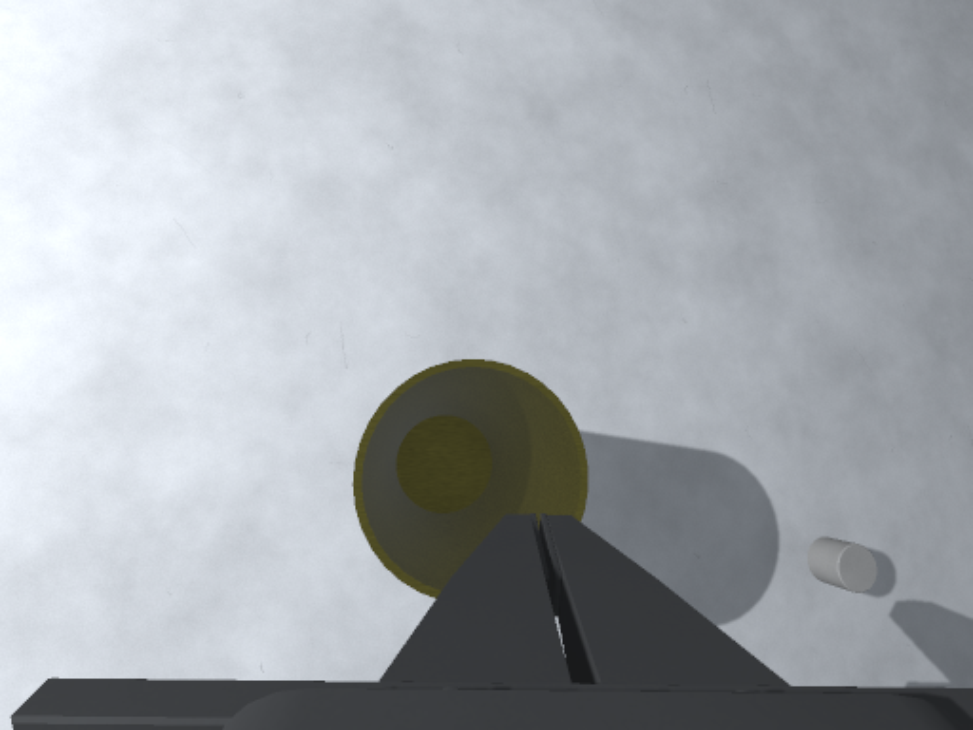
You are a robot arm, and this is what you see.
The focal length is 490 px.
Along where the gripper points, the separation between its tips and the cylinder is 15.6 cm.
In this image, the cylinder sits on the gripper's right.
The axial distance from the jaws to the cup is 15.7 cm.
The gap between the jaw tips and the spot at (x=766, y=200) is about 34.4 cm.
Lining up the fingers on the spot at (x=422, y=73) means moving them 4.9 cm left and 17.5 cm up.
